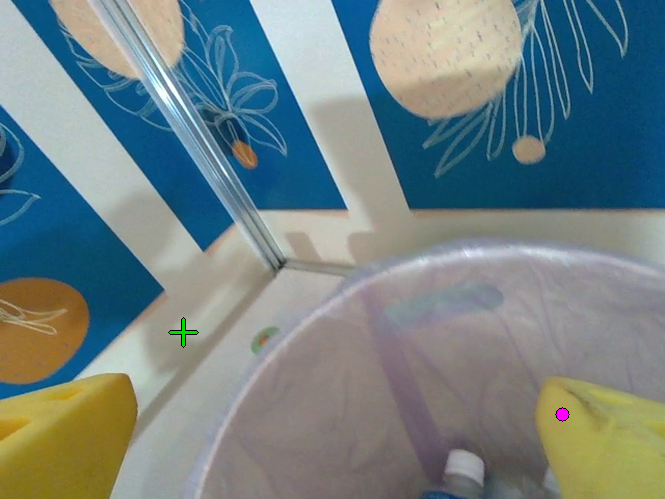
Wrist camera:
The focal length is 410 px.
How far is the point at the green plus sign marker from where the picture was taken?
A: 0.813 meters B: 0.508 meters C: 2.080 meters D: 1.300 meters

A: 0.813 meters

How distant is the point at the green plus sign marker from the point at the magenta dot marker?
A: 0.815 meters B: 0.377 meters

A: 0.815 meters

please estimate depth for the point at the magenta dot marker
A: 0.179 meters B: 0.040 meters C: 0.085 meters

C: 0.085 meters

